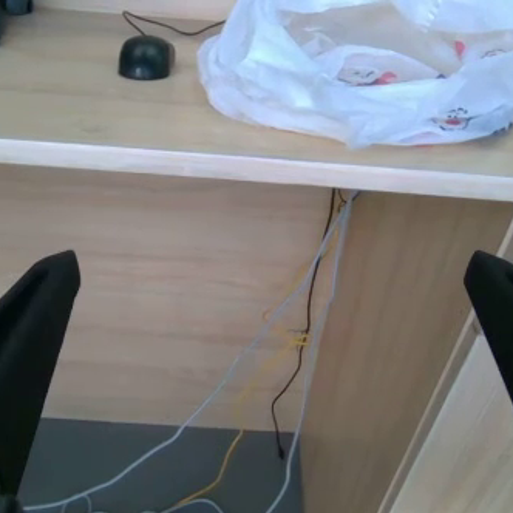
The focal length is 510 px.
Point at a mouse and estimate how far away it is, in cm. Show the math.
Location: (149, 51)
Edges: (119, 57), (173, 57)
Size in the image = 173 - 119 = 54 px
Physical size ≈ 5.4 cm
Distance = focal length · physical size / size in the image = 510 · 5.4 / 54 = 51.0 cm
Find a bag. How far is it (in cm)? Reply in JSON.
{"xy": [365, 71], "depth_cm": 50.1}
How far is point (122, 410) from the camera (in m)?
1.280
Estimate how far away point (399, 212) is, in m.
0.650
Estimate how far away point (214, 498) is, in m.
1.155
